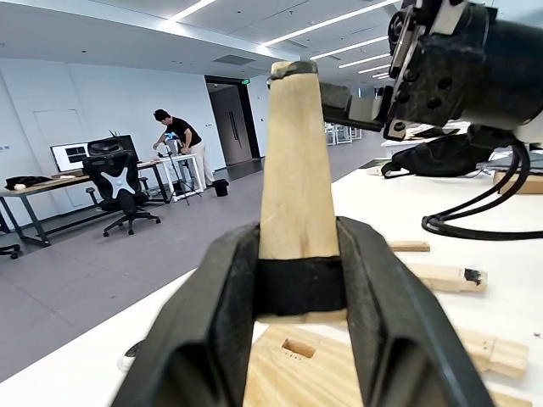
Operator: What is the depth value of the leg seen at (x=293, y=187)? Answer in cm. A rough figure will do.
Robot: 10 cm
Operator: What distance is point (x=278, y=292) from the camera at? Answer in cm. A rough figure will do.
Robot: 8 cm
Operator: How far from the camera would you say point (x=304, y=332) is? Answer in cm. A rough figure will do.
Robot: 27 cm
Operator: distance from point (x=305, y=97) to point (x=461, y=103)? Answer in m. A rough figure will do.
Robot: 0.10 m
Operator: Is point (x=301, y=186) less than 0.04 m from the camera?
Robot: no
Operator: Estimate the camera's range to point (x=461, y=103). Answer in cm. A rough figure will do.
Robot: 15 cm
